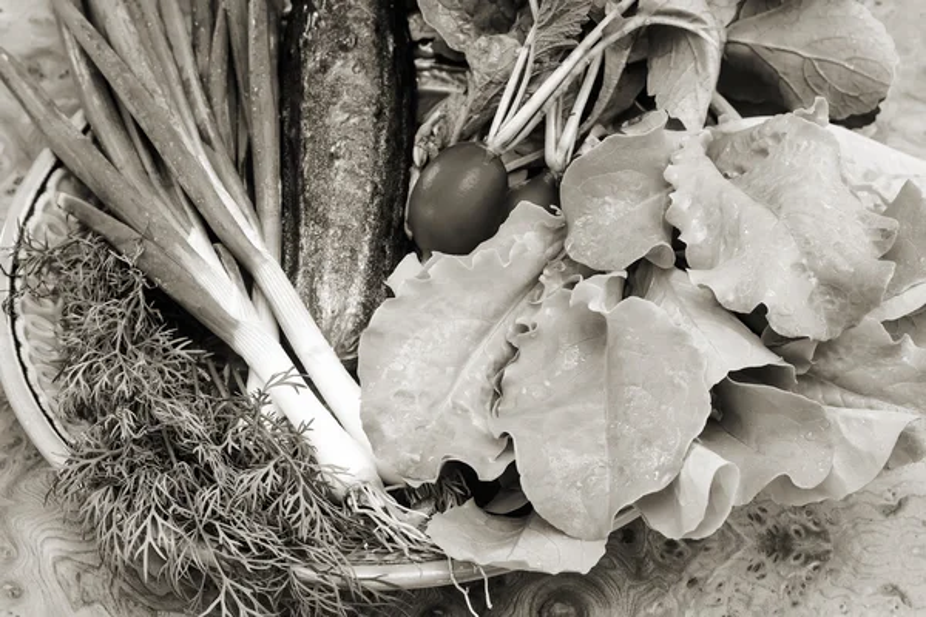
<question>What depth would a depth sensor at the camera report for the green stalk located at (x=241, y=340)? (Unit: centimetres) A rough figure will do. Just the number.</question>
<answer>50</answer>
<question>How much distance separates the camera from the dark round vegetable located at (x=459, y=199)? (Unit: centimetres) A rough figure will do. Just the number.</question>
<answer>50</answer>
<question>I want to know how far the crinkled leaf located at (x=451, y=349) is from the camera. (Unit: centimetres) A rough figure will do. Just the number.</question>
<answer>46</answer>
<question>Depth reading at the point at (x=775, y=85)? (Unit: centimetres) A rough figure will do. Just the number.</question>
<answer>54</answer>
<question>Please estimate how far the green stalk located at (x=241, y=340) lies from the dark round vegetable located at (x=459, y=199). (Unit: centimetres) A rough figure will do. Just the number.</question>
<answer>8</answer>
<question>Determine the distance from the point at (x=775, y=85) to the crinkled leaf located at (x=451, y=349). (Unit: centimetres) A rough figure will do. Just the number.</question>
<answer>16</answer>
